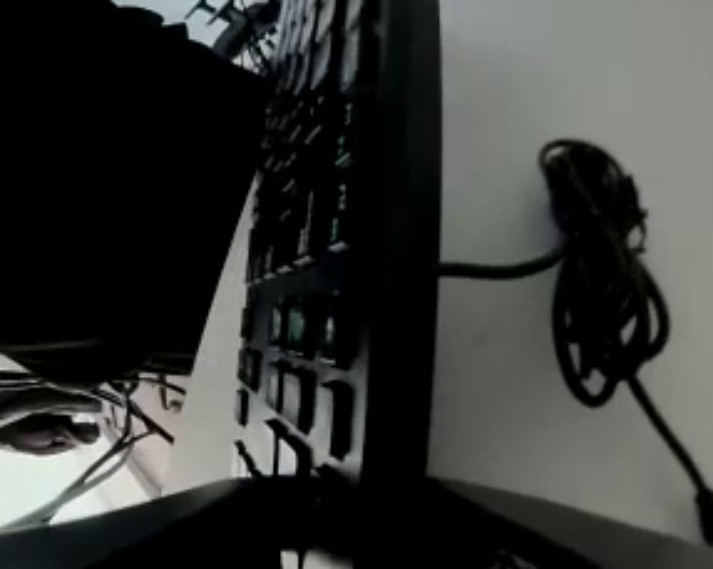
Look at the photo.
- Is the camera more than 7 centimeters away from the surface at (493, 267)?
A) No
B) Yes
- B
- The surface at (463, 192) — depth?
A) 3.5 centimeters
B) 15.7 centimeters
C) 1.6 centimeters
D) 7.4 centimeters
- B
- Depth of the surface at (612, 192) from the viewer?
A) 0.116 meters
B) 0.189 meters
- A
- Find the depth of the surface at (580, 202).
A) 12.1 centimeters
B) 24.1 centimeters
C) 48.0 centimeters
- A
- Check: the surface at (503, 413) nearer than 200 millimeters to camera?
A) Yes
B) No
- A
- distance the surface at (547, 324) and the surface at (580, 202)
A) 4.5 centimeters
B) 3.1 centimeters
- A
